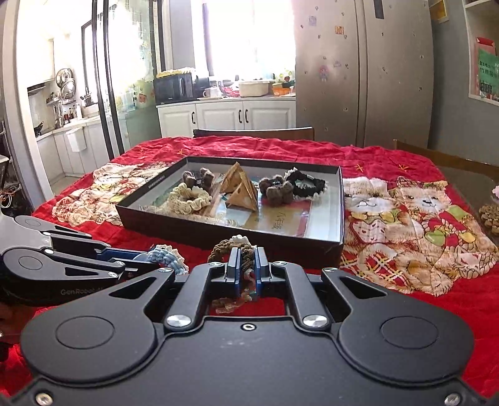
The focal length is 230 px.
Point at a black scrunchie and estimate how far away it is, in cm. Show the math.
Position in the image: (304, 190)
Endpoints: (285, 177), (321, 192)
Apparent span = √((321 - 285)² + (192 - 177)²) = 39 px
Actual span ≈ 6.4 cm
Distance from the camera = focal length · actual span / apparent span = 230 · 6.4 / 39 = 37.7 cm
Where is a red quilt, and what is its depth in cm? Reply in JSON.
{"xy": [359, 165], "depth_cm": 47.6}
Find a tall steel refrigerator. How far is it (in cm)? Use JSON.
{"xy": [364, 55], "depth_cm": 105.5}
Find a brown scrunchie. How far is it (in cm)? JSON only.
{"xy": [278, 190], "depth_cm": 34.2}
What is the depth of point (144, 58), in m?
1.922
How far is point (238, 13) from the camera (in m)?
1.801
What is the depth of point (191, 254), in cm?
27.5
